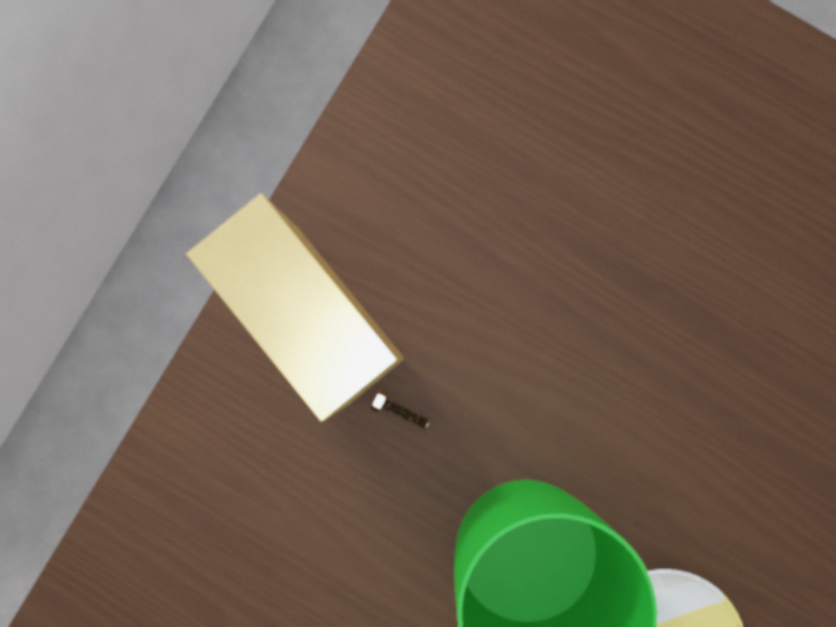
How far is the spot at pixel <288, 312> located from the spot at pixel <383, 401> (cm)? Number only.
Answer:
20.3
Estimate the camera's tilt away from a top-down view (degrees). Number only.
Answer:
3
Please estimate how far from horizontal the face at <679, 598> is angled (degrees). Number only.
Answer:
1
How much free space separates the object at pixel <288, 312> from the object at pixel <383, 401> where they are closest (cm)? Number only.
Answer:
0.7
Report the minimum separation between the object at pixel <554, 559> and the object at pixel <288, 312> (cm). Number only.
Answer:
13.5
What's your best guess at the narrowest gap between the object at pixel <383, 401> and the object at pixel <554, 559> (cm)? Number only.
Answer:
7.8
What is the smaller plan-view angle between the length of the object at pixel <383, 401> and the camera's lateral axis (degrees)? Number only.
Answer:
27
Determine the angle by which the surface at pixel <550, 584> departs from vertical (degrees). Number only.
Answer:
90
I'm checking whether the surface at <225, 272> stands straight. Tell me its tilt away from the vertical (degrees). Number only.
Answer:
90
